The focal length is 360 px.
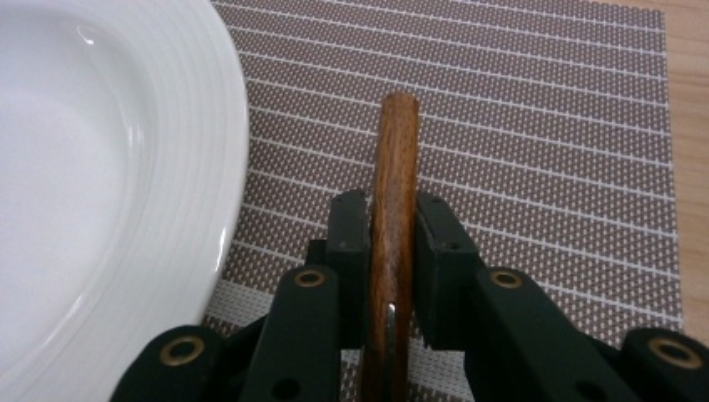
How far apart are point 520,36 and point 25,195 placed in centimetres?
19.1

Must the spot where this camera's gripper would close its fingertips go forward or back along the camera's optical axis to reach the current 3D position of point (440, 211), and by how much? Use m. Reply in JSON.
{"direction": "back", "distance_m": 0.026}

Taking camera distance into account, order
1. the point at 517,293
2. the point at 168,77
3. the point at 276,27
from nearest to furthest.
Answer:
1. the point at 517,293
2. the point at 168,77
3. the point at 276,27

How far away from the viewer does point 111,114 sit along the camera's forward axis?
0.127 meters

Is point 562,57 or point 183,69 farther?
point 562,57

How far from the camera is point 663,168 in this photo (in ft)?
0.392

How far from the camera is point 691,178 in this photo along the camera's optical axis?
0.386ft

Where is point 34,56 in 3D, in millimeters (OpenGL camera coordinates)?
(-120, 54, -136)

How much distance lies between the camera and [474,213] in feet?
0.382

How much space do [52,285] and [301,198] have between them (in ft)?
0.256

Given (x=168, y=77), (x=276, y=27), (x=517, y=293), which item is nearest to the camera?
(x=517, y=293)

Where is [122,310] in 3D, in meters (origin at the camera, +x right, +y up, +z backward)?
(-0.052, -0.025, -0.082)

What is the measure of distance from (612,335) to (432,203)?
0.210ft

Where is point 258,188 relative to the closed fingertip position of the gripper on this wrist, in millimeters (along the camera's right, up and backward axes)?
(-41, 11, -12)

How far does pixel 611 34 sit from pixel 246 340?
173 mm

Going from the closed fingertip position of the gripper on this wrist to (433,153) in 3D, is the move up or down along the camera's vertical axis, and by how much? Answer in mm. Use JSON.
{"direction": "up", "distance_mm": 23}

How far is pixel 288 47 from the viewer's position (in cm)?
15.1

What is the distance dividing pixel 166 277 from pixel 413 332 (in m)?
0.059

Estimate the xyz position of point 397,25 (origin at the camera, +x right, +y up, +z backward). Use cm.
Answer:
(1.8, 7.4, -15.3)

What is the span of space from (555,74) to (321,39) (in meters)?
0.094

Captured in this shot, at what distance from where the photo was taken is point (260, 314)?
10.6 cm

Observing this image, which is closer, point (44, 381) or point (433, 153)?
point (44, 381)

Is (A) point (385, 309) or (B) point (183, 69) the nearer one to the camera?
(A) point (385, 309)

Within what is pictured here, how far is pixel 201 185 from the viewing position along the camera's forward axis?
0.089 metres

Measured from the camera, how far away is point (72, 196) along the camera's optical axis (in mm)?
119

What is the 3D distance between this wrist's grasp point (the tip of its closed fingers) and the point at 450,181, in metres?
0.028

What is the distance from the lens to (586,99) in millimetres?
132
